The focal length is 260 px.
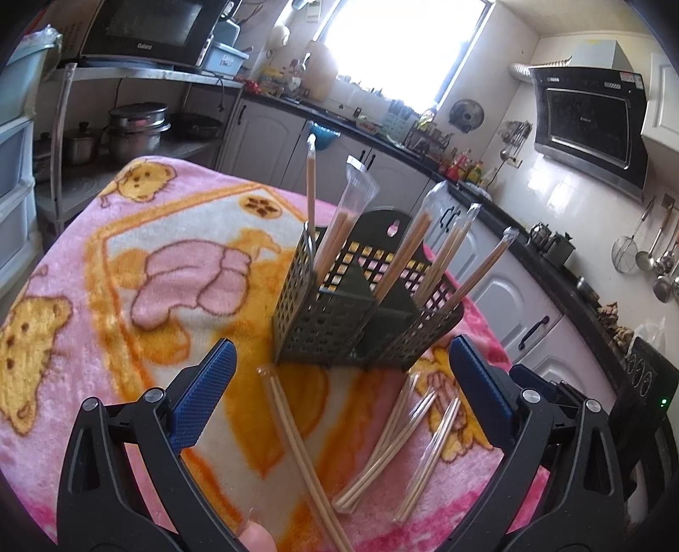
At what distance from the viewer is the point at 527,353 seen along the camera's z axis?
0.570 m

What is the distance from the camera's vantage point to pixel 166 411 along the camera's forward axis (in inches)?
2.37

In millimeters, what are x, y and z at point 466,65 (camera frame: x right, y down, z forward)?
(1048, -1692, 1457)

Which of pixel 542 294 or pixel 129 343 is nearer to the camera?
pixel 129 343

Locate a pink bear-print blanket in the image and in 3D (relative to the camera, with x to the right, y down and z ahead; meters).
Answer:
[127, 272], at (-0.246, 0.002, 0.232)

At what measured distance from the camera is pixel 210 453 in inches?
5.81

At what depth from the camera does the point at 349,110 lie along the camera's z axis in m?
1.739

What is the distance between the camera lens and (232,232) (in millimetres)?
385

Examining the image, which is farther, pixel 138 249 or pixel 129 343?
pixel 138 249

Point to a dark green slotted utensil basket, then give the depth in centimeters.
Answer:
(360, 314), 22.5 centimeters

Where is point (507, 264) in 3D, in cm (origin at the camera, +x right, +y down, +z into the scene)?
(57.5, -2.3, 76.1)

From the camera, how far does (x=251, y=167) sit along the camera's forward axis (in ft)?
4.768

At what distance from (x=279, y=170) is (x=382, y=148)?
2.059ft

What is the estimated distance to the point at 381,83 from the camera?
1669 mm

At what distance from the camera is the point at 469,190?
1.190 m

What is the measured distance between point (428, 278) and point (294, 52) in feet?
6.634

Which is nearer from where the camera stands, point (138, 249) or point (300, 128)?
point (138, 249)

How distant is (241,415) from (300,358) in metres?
0.087

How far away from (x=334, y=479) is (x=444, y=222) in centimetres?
124.9
